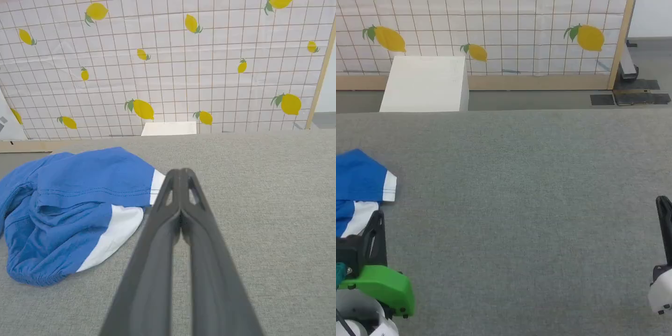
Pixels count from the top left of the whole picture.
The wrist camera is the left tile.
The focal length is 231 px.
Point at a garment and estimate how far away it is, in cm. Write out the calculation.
Position in the image: (70, 210)
Edges: (18, 281), (100, 149)
Size in the image = sqrt((100 - 18)^2 + (281 - 149)^2) = 155 px
Real size: about 17.4 cm
Depth = focal length * real size / size in the image = 231 * 17.4 / 155 = 25.9 cm
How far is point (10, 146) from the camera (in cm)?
112.2
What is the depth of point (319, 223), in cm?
25.9
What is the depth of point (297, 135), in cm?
43.0
